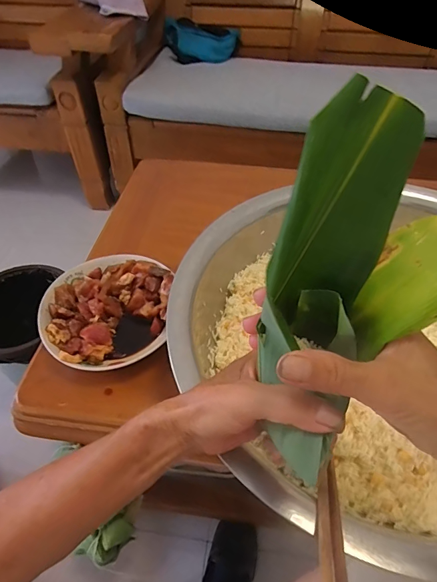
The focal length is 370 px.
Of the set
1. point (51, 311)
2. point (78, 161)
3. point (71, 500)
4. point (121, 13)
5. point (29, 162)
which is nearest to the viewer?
point (71, 500)

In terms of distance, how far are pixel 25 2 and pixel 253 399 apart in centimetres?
177.4

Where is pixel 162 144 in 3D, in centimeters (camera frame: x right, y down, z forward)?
(-17.9, -46.4, 118.3)

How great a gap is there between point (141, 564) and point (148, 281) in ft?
1.929

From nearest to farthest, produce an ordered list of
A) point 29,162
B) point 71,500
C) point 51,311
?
point 71,500, point 51,311, point 29,162

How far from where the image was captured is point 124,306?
49.0 centimetres

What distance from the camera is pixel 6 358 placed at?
71.1cm

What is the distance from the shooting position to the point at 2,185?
1692mm

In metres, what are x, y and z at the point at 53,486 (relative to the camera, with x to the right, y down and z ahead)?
(-0.109, 0.129, 0.247)

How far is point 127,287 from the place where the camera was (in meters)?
0.492

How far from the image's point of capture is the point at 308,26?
127.6cm

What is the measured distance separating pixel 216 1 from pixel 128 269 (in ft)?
4.110

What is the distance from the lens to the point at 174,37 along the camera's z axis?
1.318 m

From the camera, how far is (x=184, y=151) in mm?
1213

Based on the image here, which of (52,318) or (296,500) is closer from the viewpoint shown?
(296,500)

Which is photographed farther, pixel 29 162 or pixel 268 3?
pixel 29 162

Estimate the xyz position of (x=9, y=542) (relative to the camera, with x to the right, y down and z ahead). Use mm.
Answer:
(-132, 158, 235)

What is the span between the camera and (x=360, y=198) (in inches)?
7.51

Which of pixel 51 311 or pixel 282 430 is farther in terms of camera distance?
pixel 51 311

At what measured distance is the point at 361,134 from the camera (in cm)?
17.4

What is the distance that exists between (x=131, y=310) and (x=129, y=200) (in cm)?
25.3

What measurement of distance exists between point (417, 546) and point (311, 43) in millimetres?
1495

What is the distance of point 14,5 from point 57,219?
81.9 cm
